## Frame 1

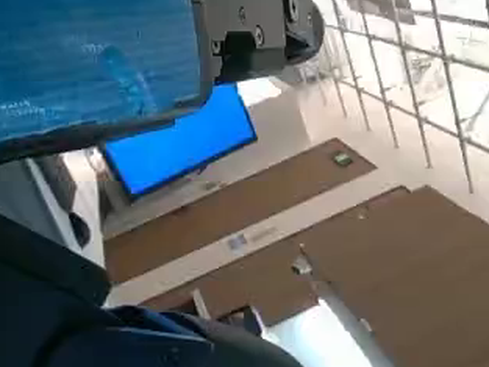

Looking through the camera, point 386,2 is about 4.85 m away.
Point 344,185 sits 4.74 m from the camera.
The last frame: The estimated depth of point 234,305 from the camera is 3.78 m.
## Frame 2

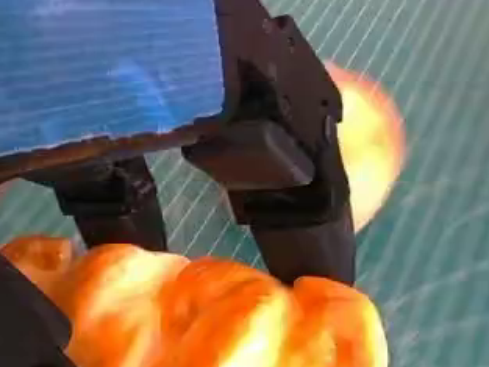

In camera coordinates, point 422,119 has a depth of 0.31 m.
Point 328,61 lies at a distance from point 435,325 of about 0.16 m.
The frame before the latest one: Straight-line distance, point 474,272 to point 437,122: 1.73 m.
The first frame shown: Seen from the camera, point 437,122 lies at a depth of 4.74 m.
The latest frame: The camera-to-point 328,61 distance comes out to 0.34 m.
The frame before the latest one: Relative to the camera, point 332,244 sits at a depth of 3.97 m.
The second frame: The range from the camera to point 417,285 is 0.25 m.
